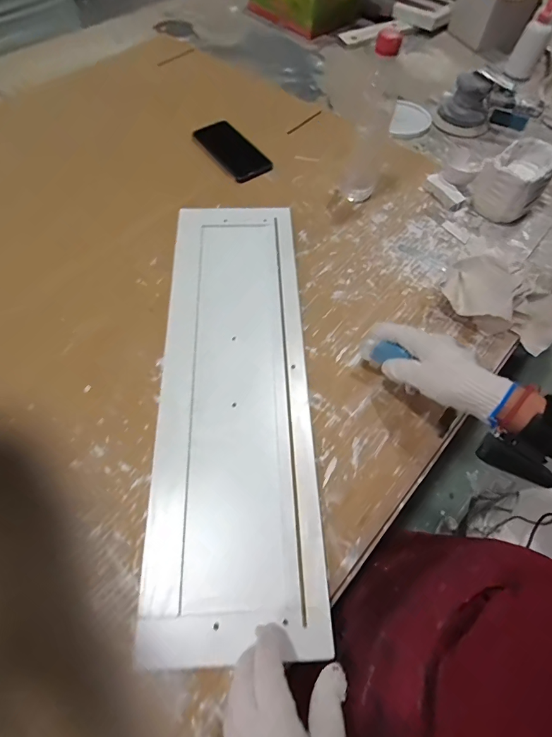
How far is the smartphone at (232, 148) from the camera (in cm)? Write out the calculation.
Opposite edges: (205, 126), (258, 176)
Physical size across the view ≈ 13.9 cm
Apparent size = √((258 - 205)² + (176 - 126)²) = 73 px
Focal length ≈ 380 px
Distance from the camera = focal length × physical size / apparent size = 380 × 13.9 / 73 = 72.4 cm
